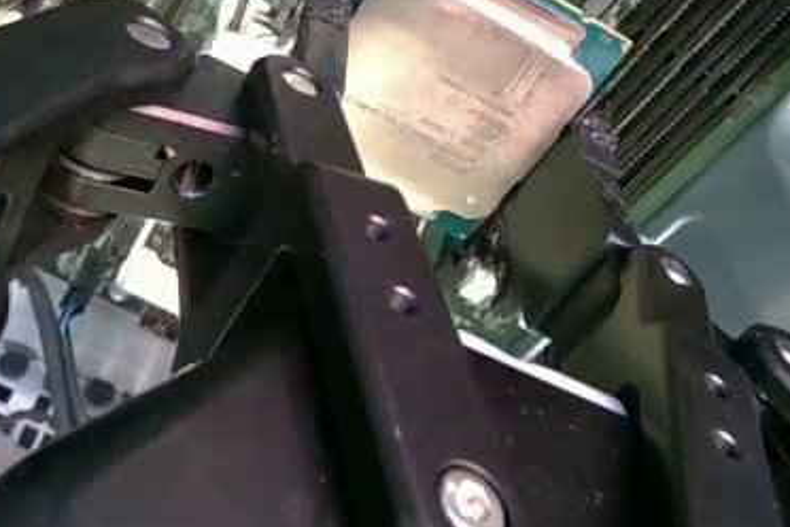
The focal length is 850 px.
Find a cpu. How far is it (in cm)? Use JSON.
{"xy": [468, 75], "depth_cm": 14.3}
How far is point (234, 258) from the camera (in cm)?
10.0
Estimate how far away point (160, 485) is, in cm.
5.8
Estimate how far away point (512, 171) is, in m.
0.155
